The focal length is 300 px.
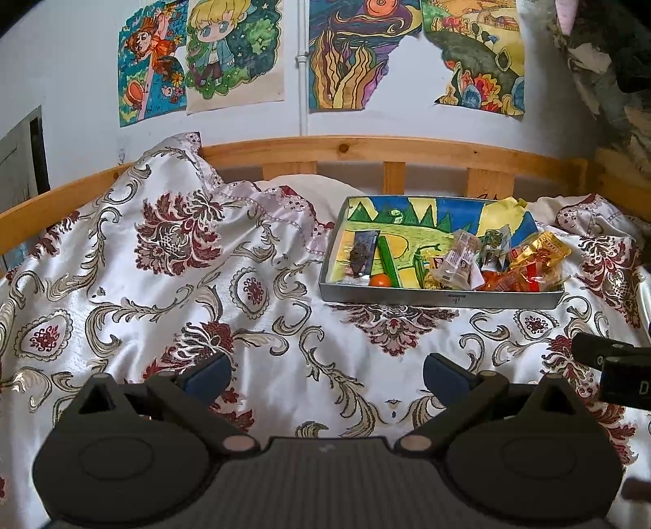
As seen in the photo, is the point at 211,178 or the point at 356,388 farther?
the point at 211,178

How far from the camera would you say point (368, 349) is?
32.1 centimetres

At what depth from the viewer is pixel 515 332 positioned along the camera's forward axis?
12.24 inches

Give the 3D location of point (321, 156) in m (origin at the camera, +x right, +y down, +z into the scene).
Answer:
(-0.014, -0.261, 0.591)

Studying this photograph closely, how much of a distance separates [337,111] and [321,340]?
520 millimetres

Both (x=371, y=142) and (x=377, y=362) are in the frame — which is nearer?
(x=377, y=362)

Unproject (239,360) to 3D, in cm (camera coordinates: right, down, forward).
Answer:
(-9.2, 8.1, 29.9)

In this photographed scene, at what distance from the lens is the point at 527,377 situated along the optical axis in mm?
219

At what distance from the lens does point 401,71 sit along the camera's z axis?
1.758ft

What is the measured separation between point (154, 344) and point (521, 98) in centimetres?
86.4

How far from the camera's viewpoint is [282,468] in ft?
0.17

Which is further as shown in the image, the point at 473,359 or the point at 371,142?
the point at 371,142

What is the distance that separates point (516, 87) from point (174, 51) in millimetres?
855

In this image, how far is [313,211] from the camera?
570 millimetres

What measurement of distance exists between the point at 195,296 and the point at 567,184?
0.81 m

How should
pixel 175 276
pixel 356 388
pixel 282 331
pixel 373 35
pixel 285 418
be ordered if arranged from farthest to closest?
pixel 373 35 > pixel 175 276 > pixel 282 331 > pixel 356 388 > pixel 285 418

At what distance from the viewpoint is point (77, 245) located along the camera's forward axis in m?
0.30

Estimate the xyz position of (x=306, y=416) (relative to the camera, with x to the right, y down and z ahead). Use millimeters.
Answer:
(-19, 116, 243)

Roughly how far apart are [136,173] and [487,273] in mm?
570

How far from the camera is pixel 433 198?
534 millimetres

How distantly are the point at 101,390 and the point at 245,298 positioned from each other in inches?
11.33

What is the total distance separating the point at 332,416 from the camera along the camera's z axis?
243mm

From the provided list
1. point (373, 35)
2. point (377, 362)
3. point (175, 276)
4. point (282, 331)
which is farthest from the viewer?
point (373, 35)
